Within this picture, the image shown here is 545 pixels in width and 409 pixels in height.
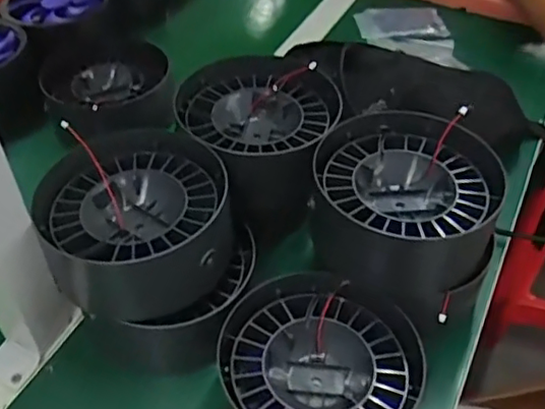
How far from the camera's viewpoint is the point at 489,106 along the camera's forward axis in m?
0.624

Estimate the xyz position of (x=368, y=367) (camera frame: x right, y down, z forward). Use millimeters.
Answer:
(69, 118, 449)

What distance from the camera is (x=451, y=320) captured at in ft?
1.766

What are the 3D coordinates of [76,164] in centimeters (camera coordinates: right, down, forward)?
(-15.3, -3.2, 48.1)

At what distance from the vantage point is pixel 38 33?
2.576 feet

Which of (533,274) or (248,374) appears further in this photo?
(533,274)

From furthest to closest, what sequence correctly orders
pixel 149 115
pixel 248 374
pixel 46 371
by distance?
pixel 149 115, pixel 46 371, pixel 248 374

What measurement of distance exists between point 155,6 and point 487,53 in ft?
1.634

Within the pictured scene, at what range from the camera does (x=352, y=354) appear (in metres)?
0.455

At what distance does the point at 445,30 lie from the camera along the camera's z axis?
86.7 centimetres

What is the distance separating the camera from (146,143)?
500mm

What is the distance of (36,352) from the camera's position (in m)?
0.489

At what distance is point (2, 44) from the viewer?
0.748 m

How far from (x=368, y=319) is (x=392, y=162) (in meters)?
0.128

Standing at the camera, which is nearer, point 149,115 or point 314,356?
point 314,356

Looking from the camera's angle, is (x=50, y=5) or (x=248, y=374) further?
(x=50, y=5)

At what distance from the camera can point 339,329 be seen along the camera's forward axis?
0.459 metres

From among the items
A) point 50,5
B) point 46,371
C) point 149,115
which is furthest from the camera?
point 50,5

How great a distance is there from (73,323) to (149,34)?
554 millimetres

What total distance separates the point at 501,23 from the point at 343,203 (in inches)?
22.52

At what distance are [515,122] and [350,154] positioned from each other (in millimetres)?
241

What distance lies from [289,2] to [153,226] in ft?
3.338

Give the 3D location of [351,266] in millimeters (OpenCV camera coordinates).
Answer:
(60, 47, 473)
